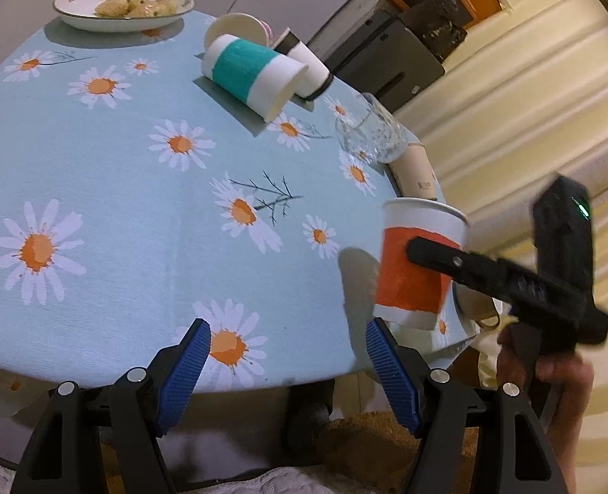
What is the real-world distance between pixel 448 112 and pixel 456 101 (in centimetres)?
7.4

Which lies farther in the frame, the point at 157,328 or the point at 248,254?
the point at 248,254

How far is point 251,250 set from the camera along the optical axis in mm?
189

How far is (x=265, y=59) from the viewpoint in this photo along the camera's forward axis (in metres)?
0.198

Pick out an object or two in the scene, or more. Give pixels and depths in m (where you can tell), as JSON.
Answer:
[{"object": "tan cup", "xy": [416, 173], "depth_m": 0.353}, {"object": "black-and-white cup", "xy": [310, 70]}, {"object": "clear glass", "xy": [369, 132]}, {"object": "daisy tablecloth", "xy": [116, 181], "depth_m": 0.140}, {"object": "teal-banded cup", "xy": [253, 71], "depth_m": 0.201}]

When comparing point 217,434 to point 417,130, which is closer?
point 217,434

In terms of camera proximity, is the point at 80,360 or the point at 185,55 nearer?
the point at 80,360

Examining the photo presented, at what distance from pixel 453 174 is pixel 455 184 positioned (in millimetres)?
45

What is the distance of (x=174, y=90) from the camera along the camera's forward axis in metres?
0.198

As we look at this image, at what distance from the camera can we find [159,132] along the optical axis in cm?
17.4

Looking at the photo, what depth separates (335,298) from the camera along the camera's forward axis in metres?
0.222

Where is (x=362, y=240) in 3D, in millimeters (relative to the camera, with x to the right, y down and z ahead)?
(62, -7, 278)

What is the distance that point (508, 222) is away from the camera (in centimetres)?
72.4

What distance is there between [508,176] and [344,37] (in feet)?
3.333

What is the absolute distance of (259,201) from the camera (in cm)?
21.1

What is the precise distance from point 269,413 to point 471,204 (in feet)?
3.248

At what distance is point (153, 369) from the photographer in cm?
7.3

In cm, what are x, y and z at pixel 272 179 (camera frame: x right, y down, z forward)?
(-2.7, -6.0, 23.0)
